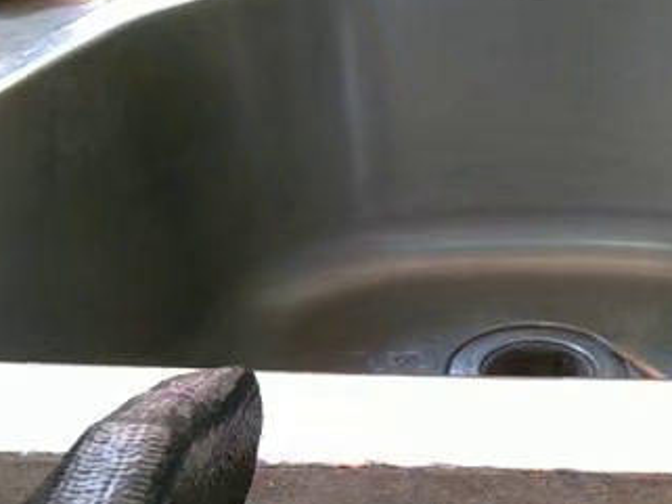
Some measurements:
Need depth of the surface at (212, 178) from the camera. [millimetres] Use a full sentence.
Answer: Looking through the camera, the surface at (212, 178) is about 502 millimetres away.
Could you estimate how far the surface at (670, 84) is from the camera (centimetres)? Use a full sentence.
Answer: Looking through the camera, the surface at (670, 84) is about 51.9 centimetres away.
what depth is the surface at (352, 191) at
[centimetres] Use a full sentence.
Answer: Seen from the camera, the surface at (352, 191) lies at a depth of 57.0 centimetres.
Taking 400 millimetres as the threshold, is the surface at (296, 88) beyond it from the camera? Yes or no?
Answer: Yes.
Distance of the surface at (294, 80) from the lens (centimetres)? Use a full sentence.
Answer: Relative to the camera, the surface at (294, 80) sits at a depth of 53.5 centimetres.
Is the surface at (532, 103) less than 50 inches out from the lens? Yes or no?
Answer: Yes.
